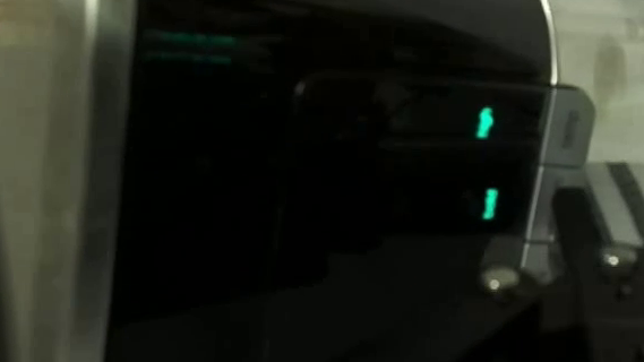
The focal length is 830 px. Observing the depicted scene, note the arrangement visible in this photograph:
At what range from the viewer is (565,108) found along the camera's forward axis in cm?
16.1

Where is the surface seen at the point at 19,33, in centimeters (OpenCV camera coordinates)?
(-4.4, -2.2, 13.1)

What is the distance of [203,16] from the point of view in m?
0.13

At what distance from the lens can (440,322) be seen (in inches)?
4.40

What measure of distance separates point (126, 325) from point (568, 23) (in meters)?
0.10

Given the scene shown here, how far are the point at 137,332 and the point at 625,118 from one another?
0.347ft

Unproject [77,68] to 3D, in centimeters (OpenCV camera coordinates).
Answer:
(-3.3, -1.6, 12.0)

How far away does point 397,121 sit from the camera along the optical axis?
0.473ft

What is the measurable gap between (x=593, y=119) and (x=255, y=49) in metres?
0.08

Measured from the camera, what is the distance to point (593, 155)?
0.17 meters

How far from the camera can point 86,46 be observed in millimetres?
119

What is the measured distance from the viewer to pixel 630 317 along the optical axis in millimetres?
103

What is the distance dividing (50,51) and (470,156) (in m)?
0.07

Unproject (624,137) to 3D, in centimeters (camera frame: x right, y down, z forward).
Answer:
(6.5, -0.9, 17.1)

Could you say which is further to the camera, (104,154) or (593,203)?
(593,203)

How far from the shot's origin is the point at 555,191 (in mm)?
162

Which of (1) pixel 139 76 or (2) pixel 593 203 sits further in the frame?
(2) pixel 593 203

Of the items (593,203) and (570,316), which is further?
(593,203)

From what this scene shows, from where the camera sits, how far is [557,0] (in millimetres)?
164

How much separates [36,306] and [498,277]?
6.6 centimetres

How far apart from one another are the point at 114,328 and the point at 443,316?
4.9cm
